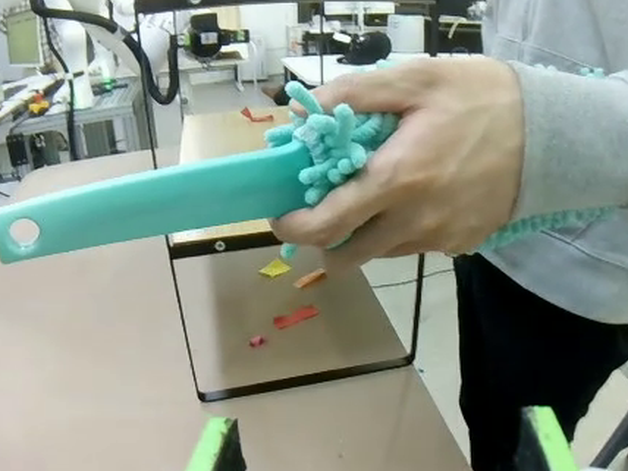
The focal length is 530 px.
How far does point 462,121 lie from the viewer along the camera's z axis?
220 millimetres

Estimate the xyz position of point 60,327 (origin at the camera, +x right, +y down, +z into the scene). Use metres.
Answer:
(-0.298, 0.104, 0.567)

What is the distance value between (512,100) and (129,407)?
1.352 feet

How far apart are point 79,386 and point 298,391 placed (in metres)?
0.22

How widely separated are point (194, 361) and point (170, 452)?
11.8 cm

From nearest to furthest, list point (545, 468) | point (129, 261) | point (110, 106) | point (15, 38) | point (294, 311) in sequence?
point (545, 468), point (294, 311), point (129, 261), point (110, 106), point (15, 38)

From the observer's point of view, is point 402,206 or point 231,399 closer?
point 402,206

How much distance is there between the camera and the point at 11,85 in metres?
2.83

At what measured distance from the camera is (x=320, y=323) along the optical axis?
560 mm

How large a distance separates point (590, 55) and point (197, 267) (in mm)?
521

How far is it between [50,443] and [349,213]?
370 millimetres

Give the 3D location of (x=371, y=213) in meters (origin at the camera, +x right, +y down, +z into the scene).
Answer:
(0.025, -0.010, 0.230)

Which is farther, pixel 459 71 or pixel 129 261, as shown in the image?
pixel 129 261

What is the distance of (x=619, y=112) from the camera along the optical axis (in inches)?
8.73

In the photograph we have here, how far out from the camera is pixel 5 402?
0.45 meters

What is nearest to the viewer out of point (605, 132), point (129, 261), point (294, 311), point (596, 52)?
point (605, 132)

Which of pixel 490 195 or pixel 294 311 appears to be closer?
pixel 490 195

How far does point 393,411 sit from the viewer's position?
44.0 centimetres

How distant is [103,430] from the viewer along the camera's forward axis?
0.43m

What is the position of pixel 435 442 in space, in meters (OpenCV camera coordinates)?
(0.099, 0.171, 0.406)

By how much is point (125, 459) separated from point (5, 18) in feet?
11.40

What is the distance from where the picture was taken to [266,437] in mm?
420

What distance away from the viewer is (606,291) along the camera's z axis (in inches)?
18.68
